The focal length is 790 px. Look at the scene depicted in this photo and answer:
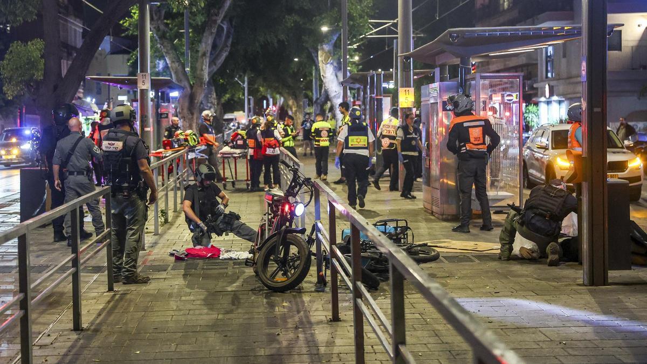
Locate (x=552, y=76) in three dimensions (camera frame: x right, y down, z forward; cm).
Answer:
(1215, -560, 4209)

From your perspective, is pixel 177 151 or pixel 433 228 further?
pixel 177 151

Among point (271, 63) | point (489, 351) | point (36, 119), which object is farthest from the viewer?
point (271, 63)

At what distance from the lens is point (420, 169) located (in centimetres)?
2250

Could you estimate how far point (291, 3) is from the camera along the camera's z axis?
34000mm

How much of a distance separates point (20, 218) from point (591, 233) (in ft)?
31.4

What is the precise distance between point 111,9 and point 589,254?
36.4 ft

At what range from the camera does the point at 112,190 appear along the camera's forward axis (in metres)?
8.55

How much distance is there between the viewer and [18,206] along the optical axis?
1714 centimetres

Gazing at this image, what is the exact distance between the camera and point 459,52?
12773 millimetres

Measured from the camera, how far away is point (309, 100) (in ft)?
262

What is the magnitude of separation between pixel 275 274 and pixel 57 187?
15.6ft

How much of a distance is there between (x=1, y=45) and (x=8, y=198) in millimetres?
30884

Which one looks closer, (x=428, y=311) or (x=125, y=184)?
(x=428, y=311)

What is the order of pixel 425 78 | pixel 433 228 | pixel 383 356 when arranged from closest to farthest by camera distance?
pixel 383 356
pixel 433 228
pixel 425 78

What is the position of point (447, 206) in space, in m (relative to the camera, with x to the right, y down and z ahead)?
(2.08, 0.41, 13.34)

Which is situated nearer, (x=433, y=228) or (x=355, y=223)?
(x=355, y=223)

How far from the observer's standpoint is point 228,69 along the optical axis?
1649 inches

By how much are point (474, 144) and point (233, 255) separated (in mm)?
4215

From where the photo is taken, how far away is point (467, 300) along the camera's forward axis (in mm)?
7500

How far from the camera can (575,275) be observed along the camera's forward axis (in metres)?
8.63

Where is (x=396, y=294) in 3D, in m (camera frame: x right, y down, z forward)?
(0.34, 0.53, 3.72)

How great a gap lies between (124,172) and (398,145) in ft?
32.4
